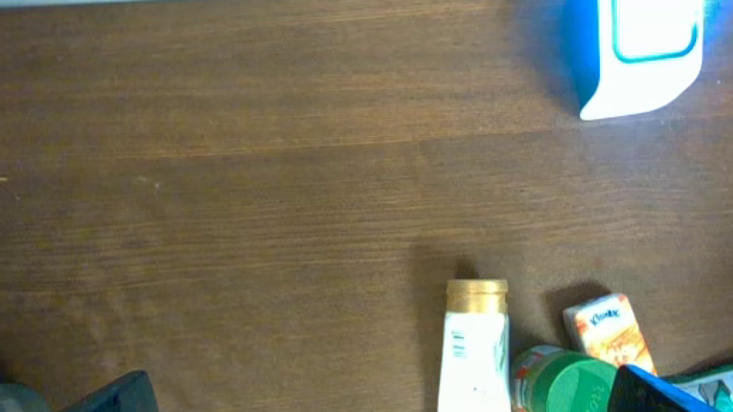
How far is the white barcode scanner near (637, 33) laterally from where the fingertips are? Maybe 7.8 in to the right.
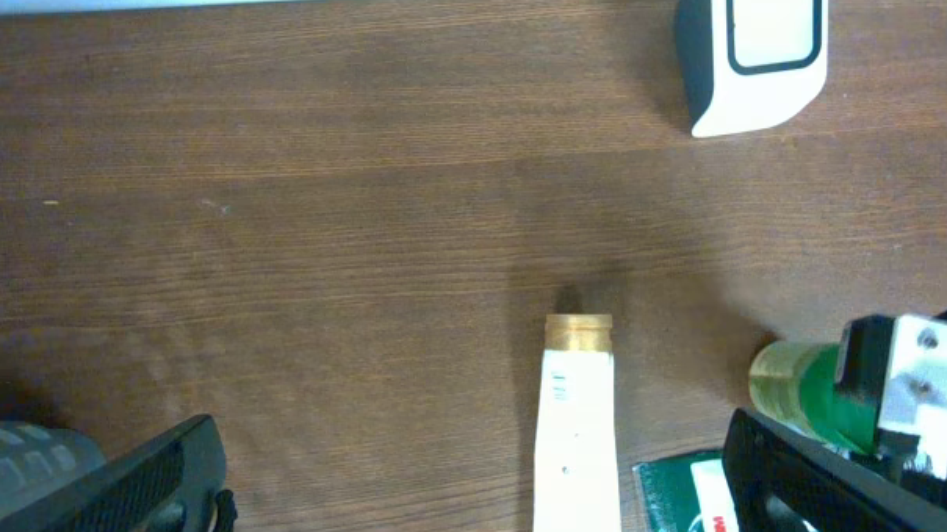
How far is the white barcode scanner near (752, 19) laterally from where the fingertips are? Maybe 7.7 in to the right.
